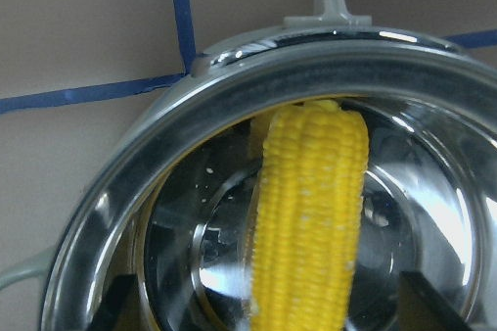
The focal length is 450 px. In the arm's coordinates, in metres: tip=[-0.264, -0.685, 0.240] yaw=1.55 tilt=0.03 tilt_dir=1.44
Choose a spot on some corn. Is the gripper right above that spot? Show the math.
Corn: pixel (315, 162)
Going straight down, the gripper lands at: (256, 246)
Offset right in the picture ≈ 0.023 m
Offset up in the picture ≈ 0.039 m
Picture right, in the arm's axes = (cos(yaw), sin(yaw)) = (cos(1.55), sin(1.55)) = (0.021, 1.000)
Picture up, in the arm's axes = (-sin(yaw), cos(yaw)) = (-1.000, 0.021)
Move = offset right × picture right + offset up × picture up = 0.023 × (0.021, 1.000) + 0.039 × (-1.000, 0.021) = (-0.039, 0.024) m
Target = tip + move = (-0.264, -0.685) + (-0.039, 0.024) = (-0.303, -0.661) m
Distance to move = √((-0.039)² + 0.024²) = 0.046 m
Lined up (within 0.02 m)? 0.046 ≥ 0.02, so no
